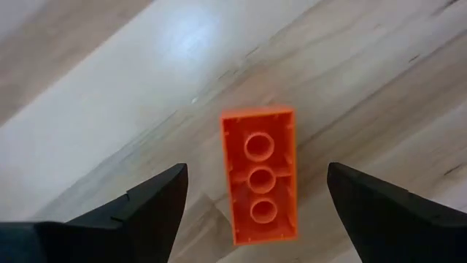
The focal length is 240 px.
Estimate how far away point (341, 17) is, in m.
0.113
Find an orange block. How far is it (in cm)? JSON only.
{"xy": [258, 128], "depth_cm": 10.6}
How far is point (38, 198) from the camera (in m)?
0.128
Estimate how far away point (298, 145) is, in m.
0.129
